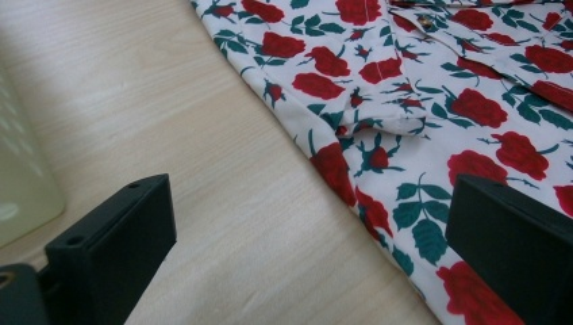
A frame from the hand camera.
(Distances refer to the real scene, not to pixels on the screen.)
Any idea how far the point at column 245, row 111 is from the point at column 404, row 71? Tell me briefly.
Answer: My estimate is 11.2cm.
Is the point at column 118, row 25 nearer the camera than the point at column 522, row 285, or is it the reverse? Tell me briefly.
Answer: Pretty sure it's the point at column 522, row 285.
The point at column 10, row 210 or the point at column 245, row 111: which one is nearer the camera? Tell me briefly.
Answer: The point at column 10, row 210, I think.
Checking: how far is the point at column 235, row 217 from the point at column 10, row 210? Tell me briefly.
Answer: Just about 8.7cm.
Can you tell how far the point at column 404, row 71 is from the camera? Tell me briefly.
Answer: The depth is 19.9cm.
Is the point at column 235, row 217 nearer the camera than the point at column 345, row 75, or is it the reverse? Tell me briefly.
Answer: Looks like the point at column 235, row 217.
how far is the point at column 522, row 285 from the point at column 118, row 25 in real life
Tell me briefly.
Answer: About 27.4cm, straight-line.
